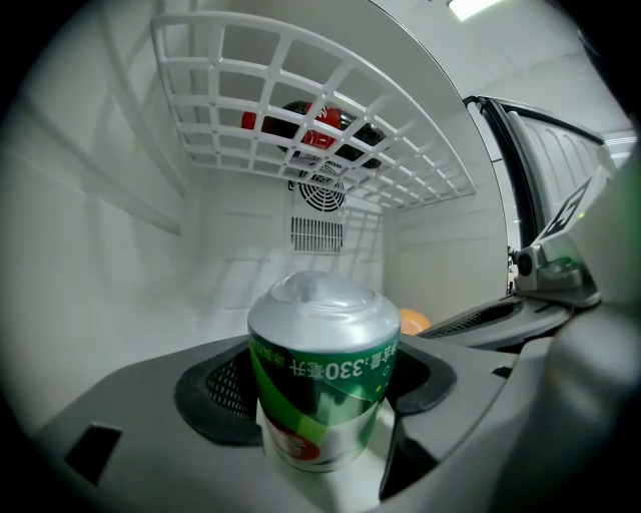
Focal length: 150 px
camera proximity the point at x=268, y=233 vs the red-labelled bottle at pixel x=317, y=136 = red-labelled bottle at pixel x=317, y=136
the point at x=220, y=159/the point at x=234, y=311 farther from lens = point at x=234, y=311
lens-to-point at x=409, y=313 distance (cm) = 17.5
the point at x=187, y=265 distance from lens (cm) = 13.8
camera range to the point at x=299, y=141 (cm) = 11.5
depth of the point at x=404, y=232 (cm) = 27.3
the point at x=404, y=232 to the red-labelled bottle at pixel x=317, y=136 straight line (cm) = 23.5
